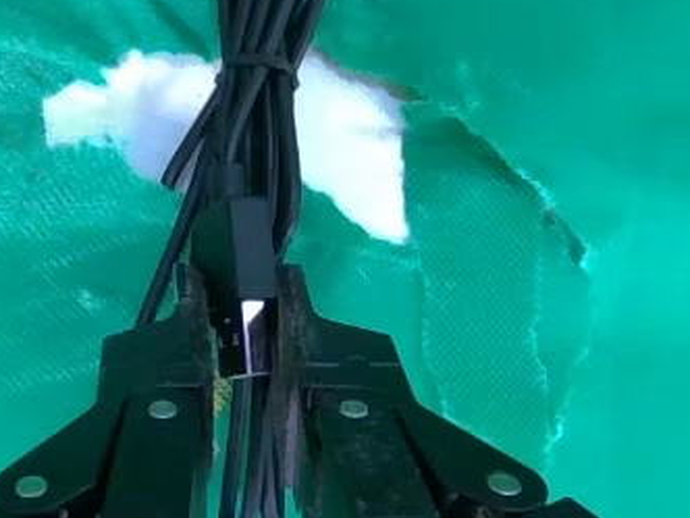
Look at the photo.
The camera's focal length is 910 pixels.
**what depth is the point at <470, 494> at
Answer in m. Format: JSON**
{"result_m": 0.103}

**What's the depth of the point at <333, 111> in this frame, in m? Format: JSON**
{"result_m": 0.193}

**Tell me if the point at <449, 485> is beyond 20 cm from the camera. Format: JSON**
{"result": false}

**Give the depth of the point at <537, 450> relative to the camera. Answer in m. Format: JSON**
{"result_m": 0.205}

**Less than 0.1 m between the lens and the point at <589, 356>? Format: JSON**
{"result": false}

